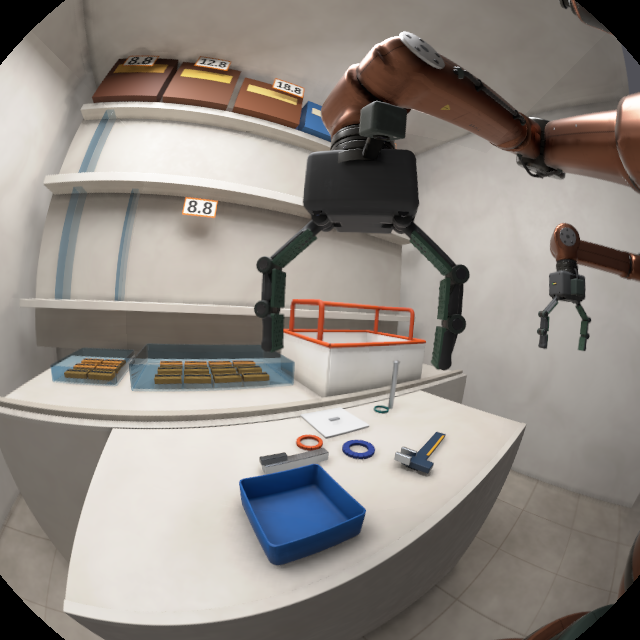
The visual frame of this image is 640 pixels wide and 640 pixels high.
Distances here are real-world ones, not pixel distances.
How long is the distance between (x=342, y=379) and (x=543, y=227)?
1.604 meters

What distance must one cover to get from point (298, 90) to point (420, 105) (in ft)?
5.449

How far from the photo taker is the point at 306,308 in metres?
1.591

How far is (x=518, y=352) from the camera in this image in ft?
4.069

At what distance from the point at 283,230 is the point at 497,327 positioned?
1.573 m

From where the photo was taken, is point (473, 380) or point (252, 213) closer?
point (252, 213)

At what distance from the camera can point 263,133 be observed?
4.186ft

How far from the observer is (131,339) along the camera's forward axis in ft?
3.485

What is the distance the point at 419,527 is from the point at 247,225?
4.946ft

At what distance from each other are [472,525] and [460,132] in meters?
2.494

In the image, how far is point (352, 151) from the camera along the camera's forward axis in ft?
0.547

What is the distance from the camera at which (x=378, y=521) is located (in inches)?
10.35

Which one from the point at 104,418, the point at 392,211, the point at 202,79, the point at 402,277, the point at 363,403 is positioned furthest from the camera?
the point at 402,277

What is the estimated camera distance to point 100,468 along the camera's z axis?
0.249m

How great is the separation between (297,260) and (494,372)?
1.549 m

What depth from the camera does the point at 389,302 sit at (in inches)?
77.56

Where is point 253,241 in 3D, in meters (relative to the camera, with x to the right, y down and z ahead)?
(-0.394, -0.465, 1.375)

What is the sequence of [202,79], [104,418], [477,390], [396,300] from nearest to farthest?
[104,418]
[202,79]
[477,390]
[396,300]

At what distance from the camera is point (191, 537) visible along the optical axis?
19.4cm

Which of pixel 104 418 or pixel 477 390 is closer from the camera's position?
pixel 104 418

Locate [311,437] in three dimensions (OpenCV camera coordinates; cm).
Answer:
(-1.9, 26.2, 50.7)

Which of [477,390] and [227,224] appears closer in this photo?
[227,224]

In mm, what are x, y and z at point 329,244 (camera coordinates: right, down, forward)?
(65, -518, 1639)
